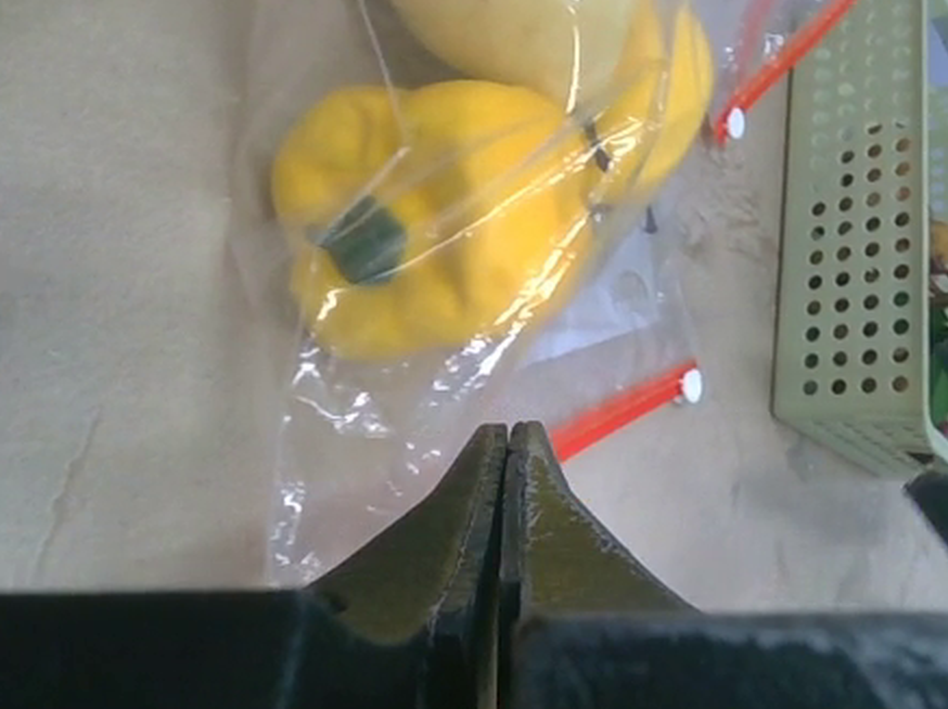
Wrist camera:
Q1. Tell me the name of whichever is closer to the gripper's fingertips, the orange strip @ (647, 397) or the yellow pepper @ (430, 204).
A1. yellow pepper

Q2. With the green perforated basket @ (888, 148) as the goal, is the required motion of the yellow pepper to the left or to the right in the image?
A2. right

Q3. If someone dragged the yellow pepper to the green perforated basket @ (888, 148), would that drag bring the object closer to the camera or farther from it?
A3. farther

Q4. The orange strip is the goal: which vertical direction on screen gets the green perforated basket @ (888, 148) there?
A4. down

